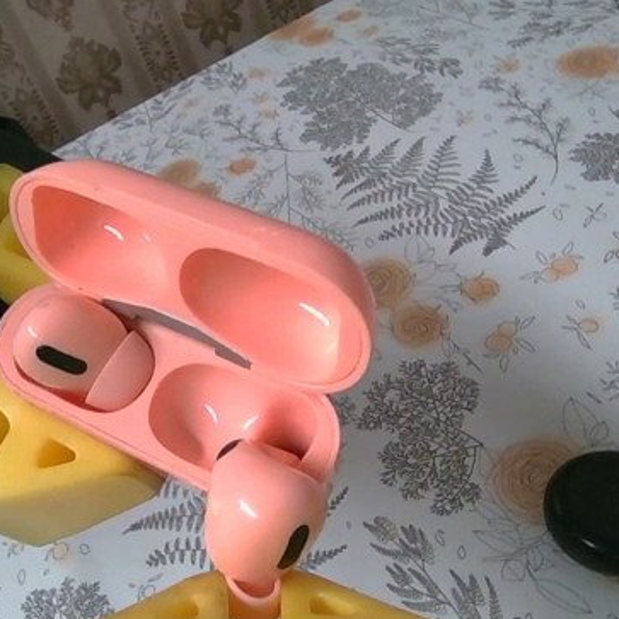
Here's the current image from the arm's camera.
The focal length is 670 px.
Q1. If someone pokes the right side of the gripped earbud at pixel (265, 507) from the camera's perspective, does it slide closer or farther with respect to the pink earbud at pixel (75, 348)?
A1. closer

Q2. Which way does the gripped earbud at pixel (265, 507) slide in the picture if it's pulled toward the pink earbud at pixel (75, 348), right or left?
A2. left

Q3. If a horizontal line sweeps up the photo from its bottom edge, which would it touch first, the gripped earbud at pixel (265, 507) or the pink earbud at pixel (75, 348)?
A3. the gripped earbud

